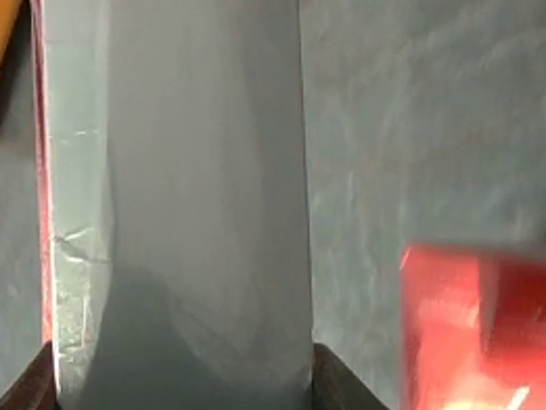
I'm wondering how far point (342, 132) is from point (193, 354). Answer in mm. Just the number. 171
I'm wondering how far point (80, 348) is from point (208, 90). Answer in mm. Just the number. 40
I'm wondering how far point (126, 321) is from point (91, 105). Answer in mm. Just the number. 30
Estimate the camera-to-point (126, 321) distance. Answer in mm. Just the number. 110
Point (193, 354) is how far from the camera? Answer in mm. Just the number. 112
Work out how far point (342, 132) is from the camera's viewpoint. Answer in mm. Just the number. 274
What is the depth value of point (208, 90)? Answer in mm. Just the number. 115
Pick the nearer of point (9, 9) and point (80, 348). point (80, 348)
